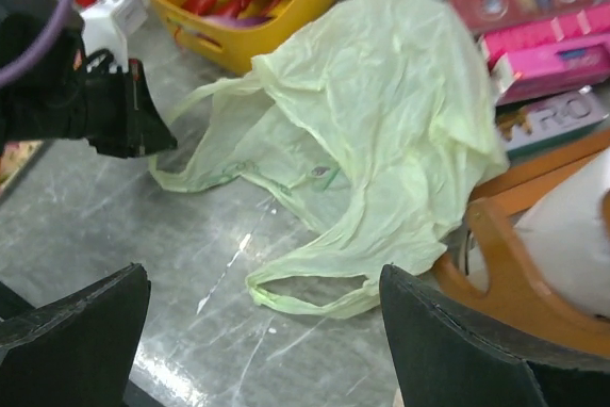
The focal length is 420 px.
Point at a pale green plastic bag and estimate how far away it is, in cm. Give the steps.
Location: (362, 124)
Edges: (274, 51), (424, 270)
Size in the image = sqrt((424 - 274)^2 + (270 - 51)^2) = 265 px
Real size ≈ 27.6 cm
Depth = focal length * real size / size in the image = 420 * 27.6 / 265 = 43.7 cm
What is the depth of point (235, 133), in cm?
55.1
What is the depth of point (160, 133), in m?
0.485
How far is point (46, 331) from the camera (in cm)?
8.6
